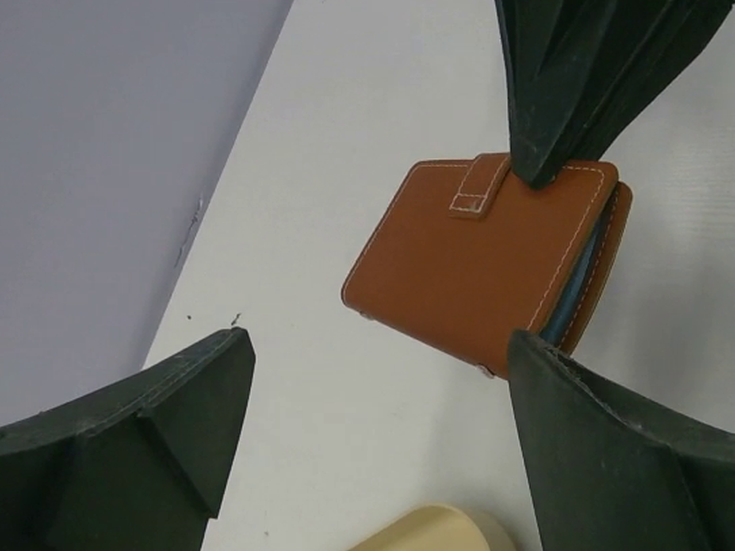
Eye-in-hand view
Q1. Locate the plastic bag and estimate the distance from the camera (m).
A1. I don't see a plastic bag.

Q2. Where in the image can you see the wallet?
A2. (477, 266)

